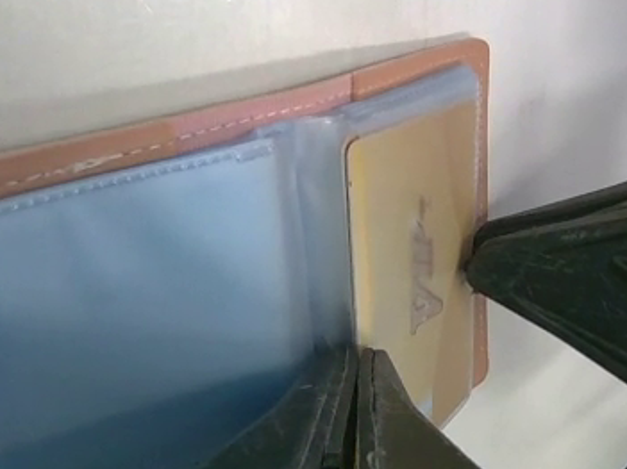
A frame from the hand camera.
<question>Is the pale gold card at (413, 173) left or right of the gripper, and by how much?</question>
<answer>11 mm to the right</answer>
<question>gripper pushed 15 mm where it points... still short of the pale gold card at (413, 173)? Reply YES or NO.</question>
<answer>YES</answer>
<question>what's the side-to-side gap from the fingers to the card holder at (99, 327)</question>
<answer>39 mm to the left</answer>
